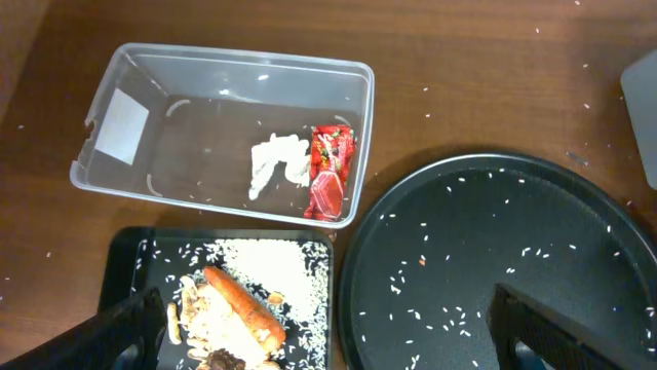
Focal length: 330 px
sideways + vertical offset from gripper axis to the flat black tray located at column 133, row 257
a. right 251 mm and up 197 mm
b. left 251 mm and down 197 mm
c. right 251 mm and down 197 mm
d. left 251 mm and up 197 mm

b.

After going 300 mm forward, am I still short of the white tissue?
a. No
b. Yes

b.

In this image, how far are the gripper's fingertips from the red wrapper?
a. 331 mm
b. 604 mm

a.

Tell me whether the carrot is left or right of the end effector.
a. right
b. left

b.

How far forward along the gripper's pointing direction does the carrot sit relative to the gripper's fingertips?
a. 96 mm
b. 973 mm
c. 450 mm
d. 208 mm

d.

